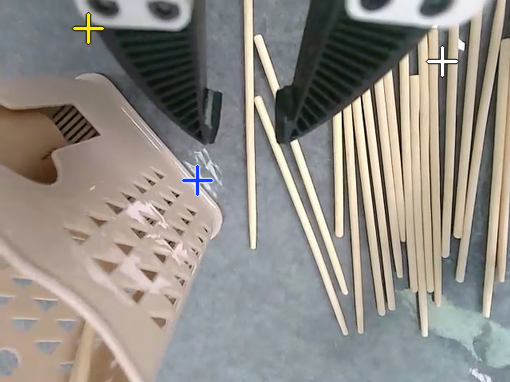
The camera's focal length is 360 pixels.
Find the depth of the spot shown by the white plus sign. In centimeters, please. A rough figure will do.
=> 23
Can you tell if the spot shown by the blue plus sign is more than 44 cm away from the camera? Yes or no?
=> no
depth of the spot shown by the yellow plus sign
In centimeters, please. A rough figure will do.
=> 24
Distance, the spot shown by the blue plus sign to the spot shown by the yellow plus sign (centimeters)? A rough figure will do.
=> 12
